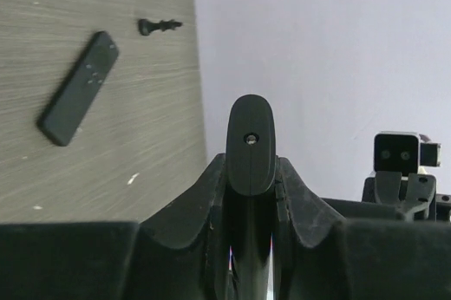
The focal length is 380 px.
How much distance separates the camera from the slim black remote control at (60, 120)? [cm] About 37.6 centimetres from the camera.
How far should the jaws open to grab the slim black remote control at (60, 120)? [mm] 37 millimetres, roughly.
